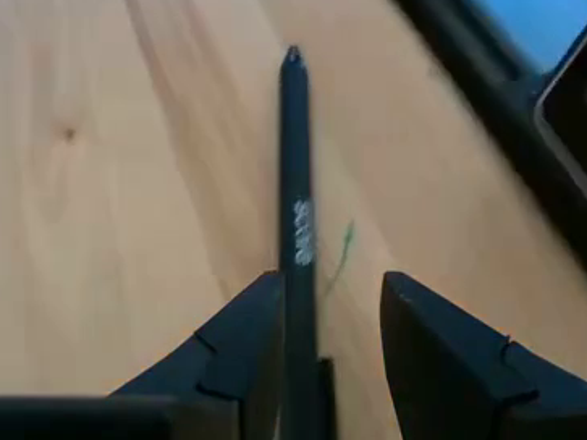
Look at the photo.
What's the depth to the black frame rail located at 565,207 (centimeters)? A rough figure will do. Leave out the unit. 15
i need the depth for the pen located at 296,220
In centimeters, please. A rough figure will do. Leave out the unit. 14
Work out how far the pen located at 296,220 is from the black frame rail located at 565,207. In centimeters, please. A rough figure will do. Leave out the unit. 8
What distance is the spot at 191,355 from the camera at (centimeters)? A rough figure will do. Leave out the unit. 7
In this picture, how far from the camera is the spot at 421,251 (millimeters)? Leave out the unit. 145
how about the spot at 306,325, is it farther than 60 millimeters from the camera yes
